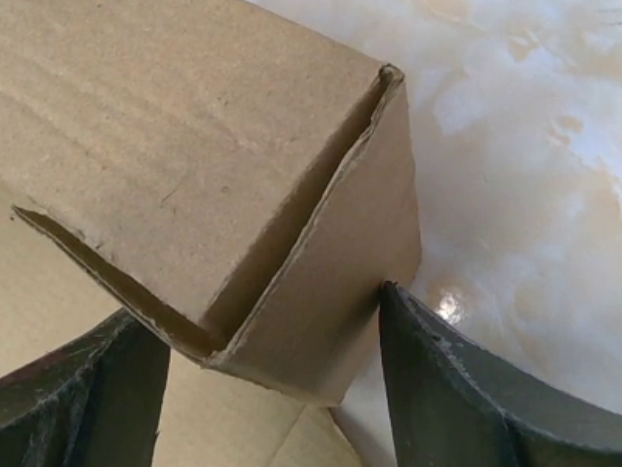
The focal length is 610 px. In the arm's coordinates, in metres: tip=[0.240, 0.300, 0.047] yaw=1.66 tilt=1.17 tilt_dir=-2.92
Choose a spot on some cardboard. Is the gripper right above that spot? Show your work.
Cardboard: at (203, 148)
Going straight down, the gripper lands at: (276, 301)
Offset right in the picture ≈ 0.009 m, ignoring height (the point only appears left of the landing spot because of the viewpoint)
Offset up in the picture ≈ 0.015 m
Picture right, in the arm's axes = (cos(yaw), sin(yaw)) = (cos(1.66), sin(1.66)) = (-0.089, 0.996)
Picture up, in the arm's axes = (-sin(yaw), cos(yaw)) = (-0.996, -0.089)
Move = offset right * picture right + offset up * picture up = 0.009 * (-0.089, 0.996) + 0.015 * (-0.996, -0.089) = (-0.016, 0.008) m
New position = tip + move = (0.240, 0.300) + (-0.016, 0.008) = (0.224, 0.308) m
Length of the move = sqrt((-0.016)^2 + 0.008^2) = 0.018 m
Lined up (within 0.02 m)? 0.018 < 0.02, so yes
